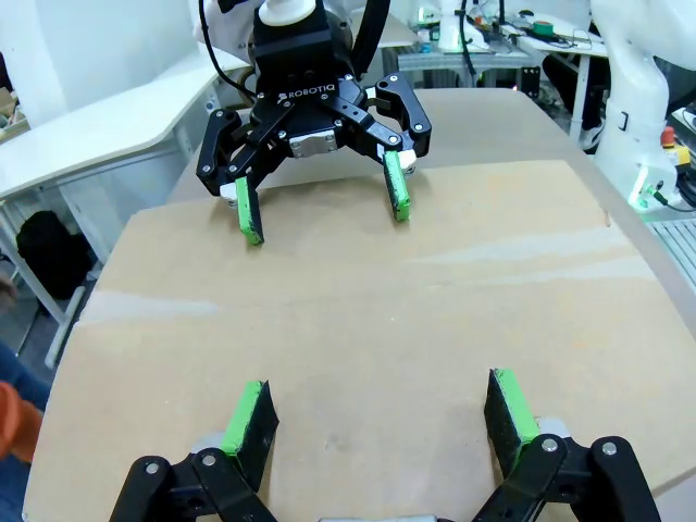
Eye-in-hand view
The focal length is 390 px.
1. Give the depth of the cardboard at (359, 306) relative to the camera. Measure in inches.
7.3
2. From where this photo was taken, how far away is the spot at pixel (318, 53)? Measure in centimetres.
21.2
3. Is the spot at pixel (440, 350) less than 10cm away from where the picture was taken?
no
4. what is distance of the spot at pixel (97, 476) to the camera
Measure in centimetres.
12.7
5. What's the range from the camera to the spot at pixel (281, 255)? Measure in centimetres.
21.8
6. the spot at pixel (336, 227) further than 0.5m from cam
no
